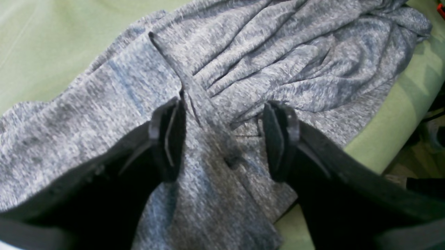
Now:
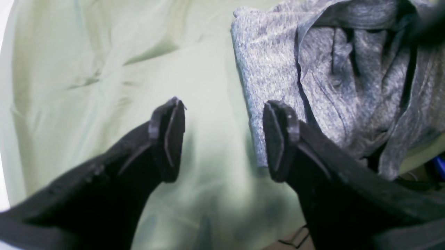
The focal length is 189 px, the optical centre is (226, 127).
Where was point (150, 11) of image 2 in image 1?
out of view
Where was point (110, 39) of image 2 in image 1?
out of view
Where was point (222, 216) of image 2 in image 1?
out of view
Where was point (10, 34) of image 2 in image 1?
out of view
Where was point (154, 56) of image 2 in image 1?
out of view
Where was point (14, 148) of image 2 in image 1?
out of view
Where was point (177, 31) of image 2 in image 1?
out of view
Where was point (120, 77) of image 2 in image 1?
out of view
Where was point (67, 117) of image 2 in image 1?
out of view
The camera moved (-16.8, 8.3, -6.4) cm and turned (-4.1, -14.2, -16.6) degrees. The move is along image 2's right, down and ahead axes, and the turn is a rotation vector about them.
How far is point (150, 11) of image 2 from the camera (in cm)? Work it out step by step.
Same point in image 1: out of view, so can't triangulate
Depth by eye ≈ 24.6 cm
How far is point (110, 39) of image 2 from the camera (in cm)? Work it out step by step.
Same point in image 1: out of view, so can't triangulate
Depth by eye ≈ 24.2 cm
